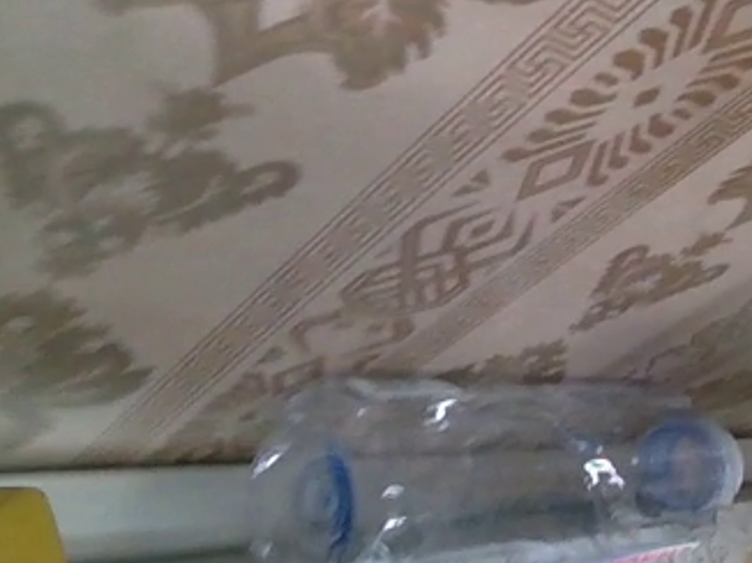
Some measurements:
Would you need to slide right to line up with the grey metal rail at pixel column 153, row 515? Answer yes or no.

no

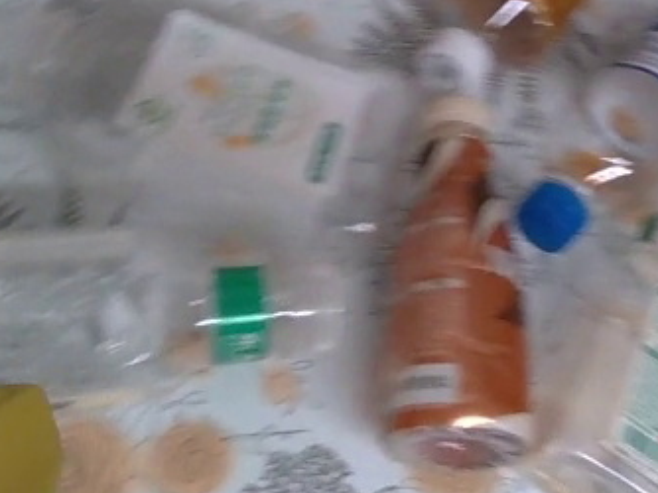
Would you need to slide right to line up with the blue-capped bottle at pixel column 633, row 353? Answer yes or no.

yes

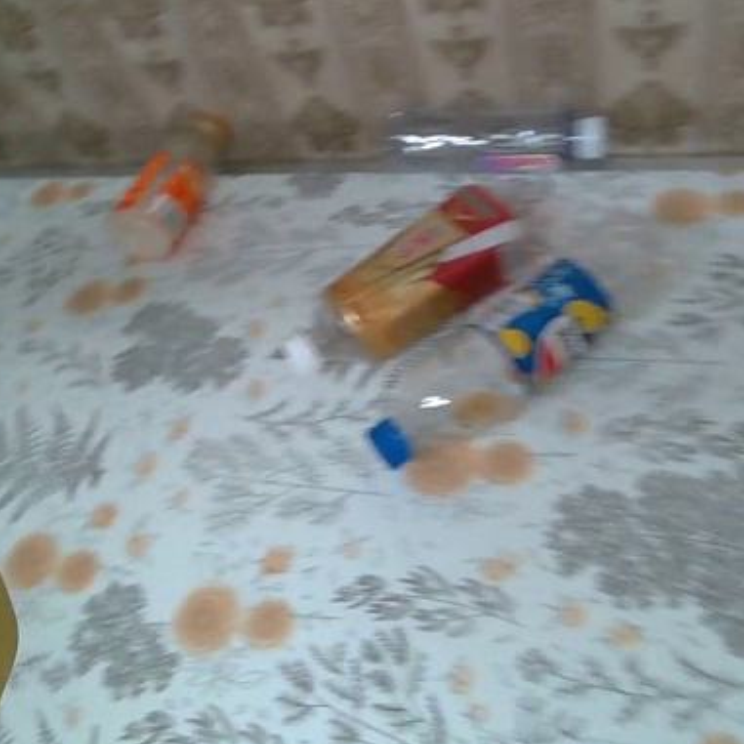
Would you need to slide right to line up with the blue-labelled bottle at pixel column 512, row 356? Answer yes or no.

yes

